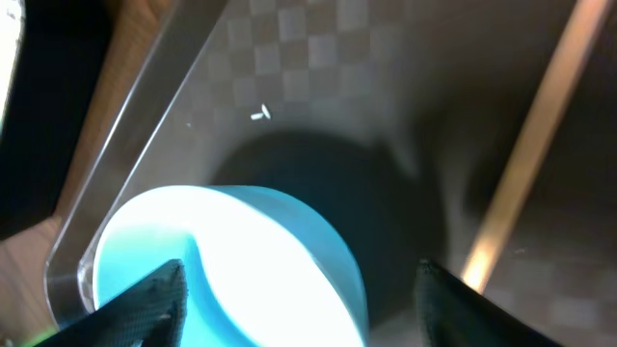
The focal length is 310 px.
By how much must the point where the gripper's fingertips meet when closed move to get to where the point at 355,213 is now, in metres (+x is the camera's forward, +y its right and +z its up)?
(0.040, 0.022, 0.017)

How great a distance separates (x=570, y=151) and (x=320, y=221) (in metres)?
0.092

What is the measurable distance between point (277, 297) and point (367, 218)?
6.0cm

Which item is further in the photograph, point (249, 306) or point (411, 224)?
point (249, 306)

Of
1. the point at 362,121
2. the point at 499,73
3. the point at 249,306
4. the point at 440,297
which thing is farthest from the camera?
the point at 249,306

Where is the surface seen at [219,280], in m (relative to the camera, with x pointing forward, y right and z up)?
(0.163, -0.045, -0.057)

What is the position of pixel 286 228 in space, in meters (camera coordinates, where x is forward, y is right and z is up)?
(0.098, -0.006, -0.018)

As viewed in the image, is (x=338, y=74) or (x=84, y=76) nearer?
(x=338, y=74)

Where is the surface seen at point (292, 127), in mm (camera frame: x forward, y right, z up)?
(137, -6, 19)

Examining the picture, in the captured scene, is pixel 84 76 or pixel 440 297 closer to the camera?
pixel 440 297

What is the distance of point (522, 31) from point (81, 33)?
0.621 ft

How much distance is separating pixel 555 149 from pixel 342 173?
0.075 meters

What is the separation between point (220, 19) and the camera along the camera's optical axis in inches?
5.47

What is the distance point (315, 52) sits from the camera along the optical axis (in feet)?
0.417

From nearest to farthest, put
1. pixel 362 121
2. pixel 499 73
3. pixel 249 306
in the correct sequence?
1. pixel 499 73
2. pixel 362 121
3. pixel 249 306

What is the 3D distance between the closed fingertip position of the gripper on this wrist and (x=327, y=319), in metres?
0.057

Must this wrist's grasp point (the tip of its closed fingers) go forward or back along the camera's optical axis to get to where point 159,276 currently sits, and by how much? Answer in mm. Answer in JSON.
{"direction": "back", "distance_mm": 23}

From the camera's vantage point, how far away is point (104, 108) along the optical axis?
0.580 ft

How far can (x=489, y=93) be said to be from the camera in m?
0.108

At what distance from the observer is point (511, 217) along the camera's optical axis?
113 mm

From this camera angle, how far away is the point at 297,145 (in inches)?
5.43

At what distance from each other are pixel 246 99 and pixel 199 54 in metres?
0.032

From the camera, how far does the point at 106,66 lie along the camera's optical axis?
0.559ft

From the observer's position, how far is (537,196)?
10.9 cm

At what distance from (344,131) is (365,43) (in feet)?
0.113

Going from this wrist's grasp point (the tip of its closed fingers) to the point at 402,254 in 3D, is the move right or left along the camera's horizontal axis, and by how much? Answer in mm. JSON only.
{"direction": "right", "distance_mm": 41}

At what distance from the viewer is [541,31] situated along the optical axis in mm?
100
